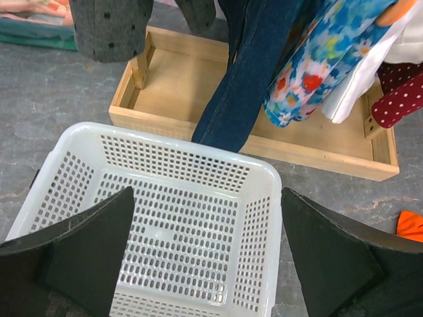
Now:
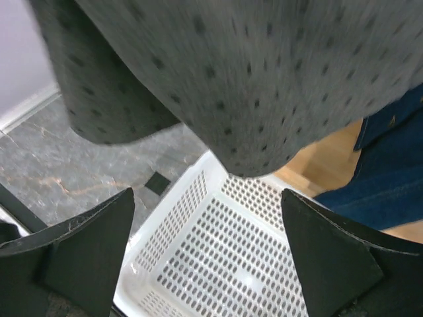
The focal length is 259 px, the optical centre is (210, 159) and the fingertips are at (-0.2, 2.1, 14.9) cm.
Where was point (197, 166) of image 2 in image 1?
[56, 149]
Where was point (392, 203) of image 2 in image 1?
[226, 115]
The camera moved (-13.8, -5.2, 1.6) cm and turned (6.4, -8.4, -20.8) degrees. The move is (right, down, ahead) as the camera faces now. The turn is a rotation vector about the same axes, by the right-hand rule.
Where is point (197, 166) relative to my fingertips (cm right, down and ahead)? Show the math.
In image 1: (56, 149)
Lens distortion: small
With the camera's turn undone = (56, 149) rotated by (-6.4, 8.4, 20.8) degrees = (111, 134)
Parallax in x = 111 - 197 = -86 px
Pixels from centre = 111 - 210 = -99 px
Depth = (focal length × move right - pixels from centre × move ahead) / parallax = (259 × (-13.8) - (-99) × 1.6) / (-86) = (-3574.2 - (-158.4)) / (-86) = -3415.8 / (-86) = 39.7 cm
Right of the camera = (x - centre x) × depth / focal length = (197 - 210) × 39.7 / 259 = -2.0 cm
Down from the camera = (y - centre y) × depth / focal length = (166 - 159) × 39.7 / 259 = 1.1 cm
From the fingertips = (right, down, depth) - fingertips = (-2.0, 1.1, 39.7) - (-0.2, 2.1, 14.9) = (-1.8, -1.0, 24.8) cm
Between the fingers? no
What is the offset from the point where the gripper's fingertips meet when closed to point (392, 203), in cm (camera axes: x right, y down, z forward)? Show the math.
In image 1: (226, 115)
Lens distortion: small
With the camera's turn undone = (226, 115) rotated by (-6.4, 8.4, 20.8) degrees = (273, 159)
Parallax in x = 273 - 392 = -119 px
Pixels from centre = 273 - 210 = 63 px
Depth = (focal length × move right - pixels from centre × move ahead) / parallax = (259 × (-13.8) - 63 × 1.6) / (-119) = (-3574.2 - 100.8) / (-119) = -3675 / (-119) = 30.9 cm
Right of the camera ≈ 22.0 cm
Down from the camera ≈ 5.4 cm
From the fingertips = (right, down, depth) - fingertips = (22.0, 5.4, 30.9) - (-0.2, 2.1, 14.9) = (22.2, 3.3, 16.0) cm
Between the fingers? no
